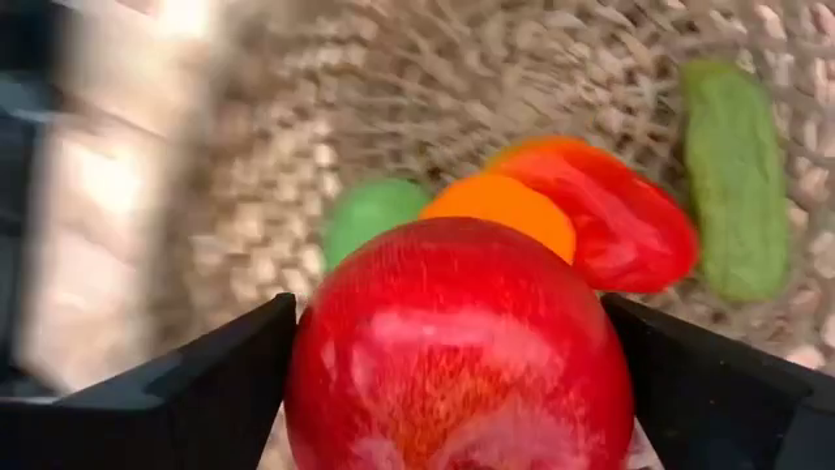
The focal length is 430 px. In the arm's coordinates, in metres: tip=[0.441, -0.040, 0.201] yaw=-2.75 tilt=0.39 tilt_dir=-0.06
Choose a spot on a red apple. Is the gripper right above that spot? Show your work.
Red apple: at (461, 351)
Where the gripper would land: (455, 309)
Offset right in the image: about 0.010 m
Offset up in the image: about 0.005 m, after correcting for the viewing angle (in raw pixels, the point is below the landing spot)
Image right, in the arm's axes = (cos(yaw), sin(yaw)) = (cos(-2.75), sin(-2.75)) = (-0.924, -0.382)
Image up, in the arm's axes = (-sin(yaw), cos(yaw)) = (0.382, -0.924)
Move = offset right * image right + offset up * image up = 0.010 * (-0.924, -0.382) + 0.005 * (0.382, -0.924) = (-0.007, -0.008) m
Goal = tip + move = (0.441, -0.040) + (-0.007, -0.008) = (0.434, -0.048) m
Length of the move = sqrt((-0.007)^2 + (-0.008)^2) = 0.011 m
Lined up (within 0.02 m)? 0.011 < 0.02, so yes
